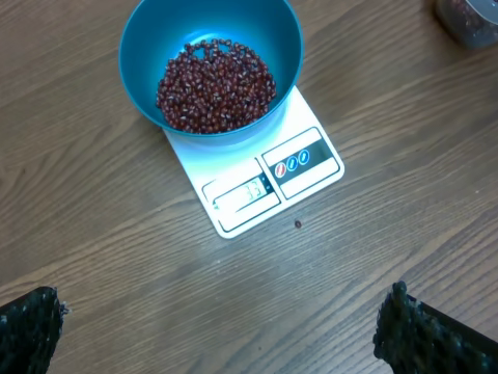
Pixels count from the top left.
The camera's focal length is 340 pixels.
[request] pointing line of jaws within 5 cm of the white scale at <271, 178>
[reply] No.
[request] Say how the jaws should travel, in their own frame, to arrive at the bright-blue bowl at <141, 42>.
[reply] Left 8.4 cm, up 5.5 cm and forward 29.4 cm.
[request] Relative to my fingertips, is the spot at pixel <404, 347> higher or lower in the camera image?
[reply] Lower.
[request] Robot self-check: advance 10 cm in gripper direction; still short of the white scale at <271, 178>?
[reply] Yes.
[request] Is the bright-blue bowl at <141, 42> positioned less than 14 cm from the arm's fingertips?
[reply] No.
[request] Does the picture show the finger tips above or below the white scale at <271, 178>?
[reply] Below.
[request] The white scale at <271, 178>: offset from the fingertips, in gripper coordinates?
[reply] Right 4.9 cm, down 7.7 cm and forward 25.8 cm.
